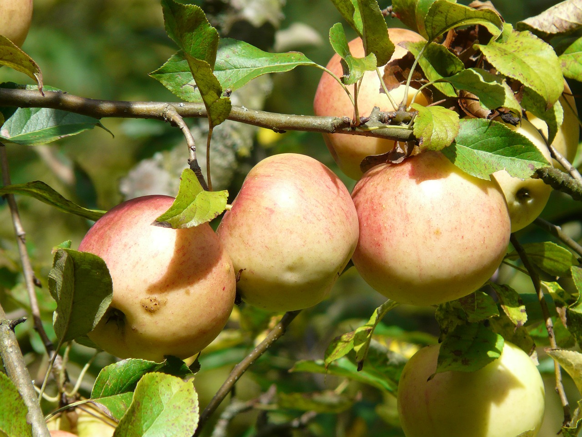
Estimate the true distance between the blemished apple at x=160, y=282 and the spot at pixel x=500, y=368.
I'd say 17.3 centimeters.
Not the pixel distance, the real one: how far is the thin twig at x=548, y=324 from the green leaf at x=228, y=68?
It's about 19.4 centimeters.
What is the distance between the camera and the thin twig at x=548, y=324?
Estimated at 39.7 centimeters.
Depth reading at the green leaf at x=228, y=68?
36.6 centimeters from the camera.
Which is nearer to the camera, would you say: the blemished apple at x=160, y=282 or the spot at pixel x=500, y=368?
The blemished apple at x=160, y=282 is nearer.
Looking at this photo, what's the depth of the spot at pixel x=526, y=187?
The depth is 39.2 centimeters.
